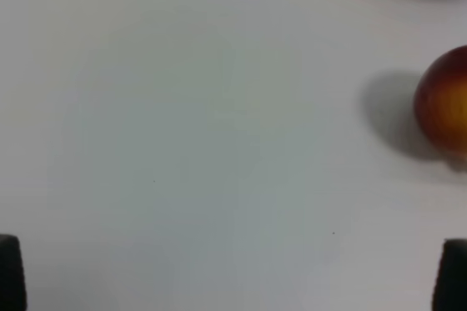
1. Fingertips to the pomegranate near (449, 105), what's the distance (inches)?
Around 11.3 inches to the pomegranate near (449, 105).
